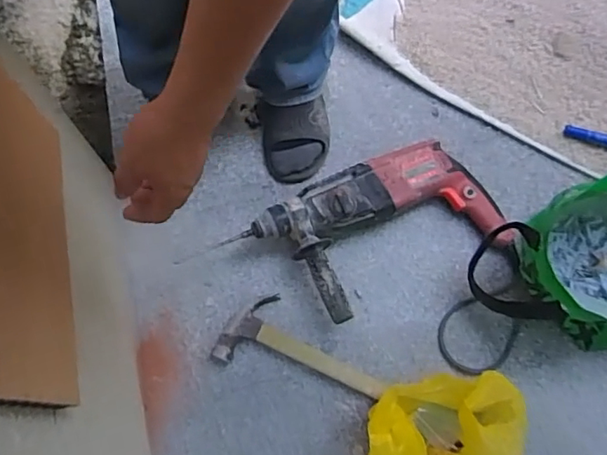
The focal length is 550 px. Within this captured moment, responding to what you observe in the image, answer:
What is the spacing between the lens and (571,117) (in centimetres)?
99.8

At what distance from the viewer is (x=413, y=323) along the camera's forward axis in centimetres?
88.3

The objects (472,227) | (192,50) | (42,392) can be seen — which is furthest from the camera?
(472,227)

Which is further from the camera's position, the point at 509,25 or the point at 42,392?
the point at 509,25

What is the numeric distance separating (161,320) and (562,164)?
0.743 m

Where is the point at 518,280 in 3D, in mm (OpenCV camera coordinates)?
(355, 88, 913)

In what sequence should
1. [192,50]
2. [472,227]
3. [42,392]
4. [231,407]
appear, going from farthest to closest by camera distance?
[472,227]
[231,407]
[42,392]
[192,50]

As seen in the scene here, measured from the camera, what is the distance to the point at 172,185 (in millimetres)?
488

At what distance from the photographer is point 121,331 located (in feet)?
2.761

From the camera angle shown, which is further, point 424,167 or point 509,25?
point 509,25

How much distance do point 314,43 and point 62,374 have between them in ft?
2.034

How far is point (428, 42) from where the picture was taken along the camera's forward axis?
1.059m

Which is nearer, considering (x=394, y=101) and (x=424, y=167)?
(x=424, y=167)

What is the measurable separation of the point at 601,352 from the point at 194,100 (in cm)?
77.2

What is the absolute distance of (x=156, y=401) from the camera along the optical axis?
0.840 meters

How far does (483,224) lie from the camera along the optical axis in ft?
2.980

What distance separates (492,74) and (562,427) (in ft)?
2.037

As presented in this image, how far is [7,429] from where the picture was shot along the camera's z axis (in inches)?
17.14

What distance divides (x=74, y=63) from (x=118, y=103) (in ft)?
0.655

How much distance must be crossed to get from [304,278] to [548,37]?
2.140 feet

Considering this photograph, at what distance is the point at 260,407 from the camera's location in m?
0.836

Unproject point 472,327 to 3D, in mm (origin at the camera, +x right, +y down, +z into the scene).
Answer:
(270, 161, 882)

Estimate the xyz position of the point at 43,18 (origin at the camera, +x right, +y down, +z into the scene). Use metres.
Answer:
(-0.560, -0.450, 1.186)
